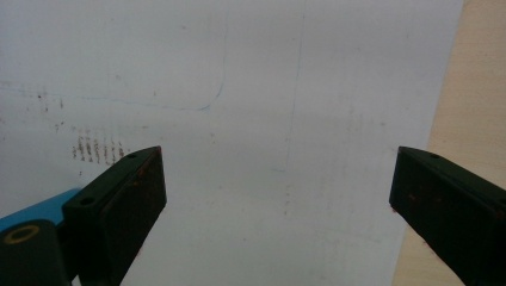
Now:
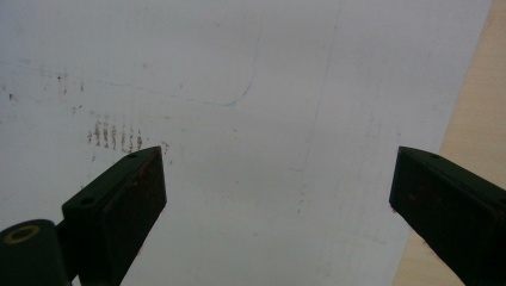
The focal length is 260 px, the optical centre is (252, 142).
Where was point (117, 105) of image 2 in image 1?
[96, 119]
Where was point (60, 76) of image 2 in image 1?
[40, 95]
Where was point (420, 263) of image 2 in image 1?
[420, 260]
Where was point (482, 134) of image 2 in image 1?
[477, 116]
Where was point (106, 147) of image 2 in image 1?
[91, 161]
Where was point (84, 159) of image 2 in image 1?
[71, 174]
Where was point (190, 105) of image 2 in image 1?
[165, 112]
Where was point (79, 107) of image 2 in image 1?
[61, 124]
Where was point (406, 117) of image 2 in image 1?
[389, 105]
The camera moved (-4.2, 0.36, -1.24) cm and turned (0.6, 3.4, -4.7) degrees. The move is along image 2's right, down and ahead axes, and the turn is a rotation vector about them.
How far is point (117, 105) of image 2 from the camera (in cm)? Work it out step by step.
Same point in image 1: (96, 119)
Lens distortion: small
With the camera's turn undone = (96, 119) rotated by (-0.6, -3.4, 4.7) degrees = (77, 107)
Parallax in x = 77 - 117 = -40 px
Pixels from centre = 77 - 252 = -175 px
Depth = (focal length * move right - pixels from centre * move ahead) / parallax = (260 * (-4.2) - (-175) * (-1.24)) / (-40) = (-1092 - 217) / (-40) = -1309 / (-40) = 32.7 cm
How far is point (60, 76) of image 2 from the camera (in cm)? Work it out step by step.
Same point in image 1: (40, 95)
Lens distortion: small
With the camera's turn undone = (40, 95) rotated by (-0.6, -3.4, 4.7) degrees = (18, 77)
Parallax in x = 18 - 60 = -42 px
Pixels from centre = 18 - 252 = -234 px
Depth = (focal length * move right - pixels from centre * move ahead) / parallax = (260 * (-4.2) - (-234) * (-1.24)) / (-42) = (-1092 - 290.16) / (-42) = -1382.16 / (-42) = 32.9 cm
